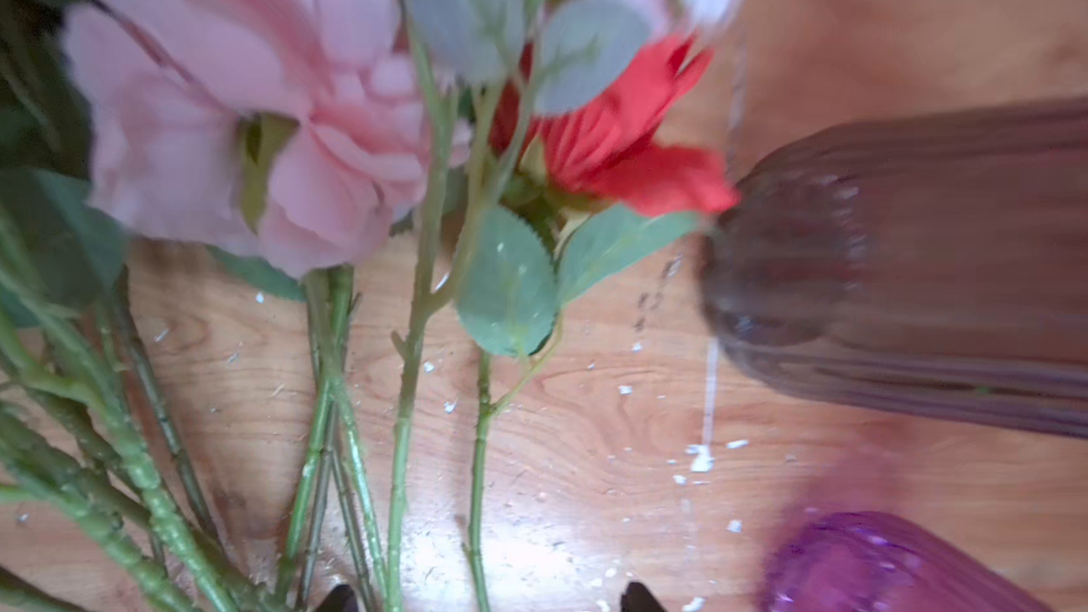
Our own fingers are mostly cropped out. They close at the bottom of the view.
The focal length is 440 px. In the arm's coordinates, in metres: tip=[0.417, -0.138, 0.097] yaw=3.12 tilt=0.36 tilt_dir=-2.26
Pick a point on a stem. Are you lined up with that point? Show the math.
Stem: pixel (486, 415)
Going straight down, the gripper lands at: (432, 447)
Error right in the image ≈ 0.020 m
Error up in the image ≈ 0.015 m
Image right, in the arm's axes = (cos(yaw), sin(yaw)) = (cos(3.12), sin(3.12)) = (-1.000, 0.022)
Image up, in the arm's axes = (-sin(yaw), cos(yaw)) = (-0.022, -1.000)
Move = error right × image right + error up × image up = 0.020 × (-1.000, 0.022) + 0.015 × (-0.022, -1.000) = (-0.020, -0.015) m
Goal = tip + move = (0.417, -0.138) + (-0.020, -0.015) = (0.397, -0.153) m
Distance to move = √((-0.020)² + (-0.015)²) = 0.025 m
Lined up (within 0.02 m)? 0.025 ≥ 0.02, so no
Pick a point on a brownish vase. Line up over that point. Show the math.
Brownish vase: pixel (903, 255)
Going straight down, the gripper lands at: (432, 447)
Error right in the image ≈ 0.125 m
Error up in the image ≈ 0.070 m
Image right, in the arm's axes = (cos(yaw), sin(yaw)) = (cos(3.12), sin(3.12)) = (-1.000, 0.022)
Image up, in the arm's axes = (-sin(yaw), cos(yaw)) = (-0.022, -1.000)
Move = error right × image right + error up × image up = 0.125 × (-1.000, 0.022) + 0.070 × (-0.022, -1.000) = (-0.127, -0.067) m
Goal = tip + move = (0.417, -0.138) + (-0.127, -0.067) = (0.290, -0.205) m
Distance to move = √((-0.127)² + (-0.067)²) = 0.144 m
Lined up before moving (within 0.02 m)? 0.144 ≥ 0.02, so no
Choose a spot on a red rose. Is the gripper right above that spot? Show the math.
Red rose: pixel (603, 155)
Going straight down, the gripper lands at: (432, 447)
Error right in the image ≈ 0.046 m
Error up in the image ≈ 0.097 m
Image right, in the arm's axes = (cos(yaw), sin(yaw)) = (cos(3.12), sin(3.12)) = (-1.000, 0.022)
Image up, in the arm's axes = (-sin(yaw), cos(yaw)) = (-0.022, -1.000)
Move = error right × image right + error up × image up = 0.046 × (-1.000, 0.022) + 0.097 × (-0.022, -1.000) = (-0.048, -0.096) m
Goal = tip + move = (0.417, -0.138) + (-0.048, -0.096) = (0.369, -0.234) m
Distance to move = √((-0.048)² + (-0.096)²) = 0.107 m
Lined up (within 0.02 m)? 0.107 ≥ 0.02, so no
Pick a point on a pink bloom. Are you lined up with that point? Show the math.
Pink bloom: pixel (200, 55)
Going straight down, the gripper lands at: (432, 447)
Error right in the image ≈ -0.048 m
Error up in the image ≈ 0.101 m
Image right, in the arm's axes = (cos(yaw), sin(yaw)) = (cos(3.12), sin(3.12)) = (-1.000, 0.022)
Image up, in the arm's axes = (-sin(yaw), cos(yaw)) = (-0.022, -1.000)
Move = error right × image right + error up × image up = -0.048 × (-1.000, 0.022) + 0.101 × (-0.022, -1.000) = (0.046, -0.102) m
Goal = tip + move = (0.417, -0.138) + (0.046, -0.102) = (0.463, -0.240) m
Distance to move = √(0.046² + (-0.102)²) = 0.112 m
Lined up (within 0.02 m)? 0.112 ≥ 0.02, so no
